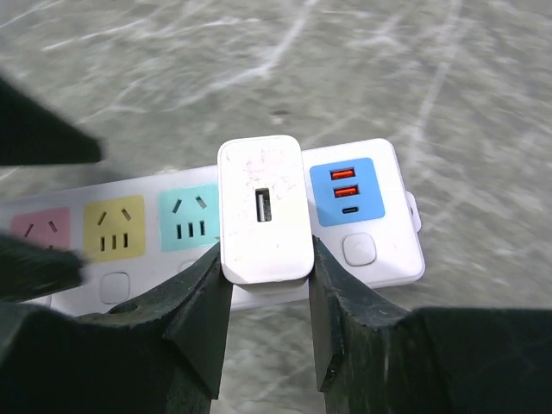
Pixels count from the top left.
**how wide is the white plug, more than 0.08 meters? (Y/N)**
N.

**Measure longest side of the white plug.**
0.054 meters.

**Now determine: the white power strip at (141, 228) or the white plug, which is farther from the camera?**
The white power strip.

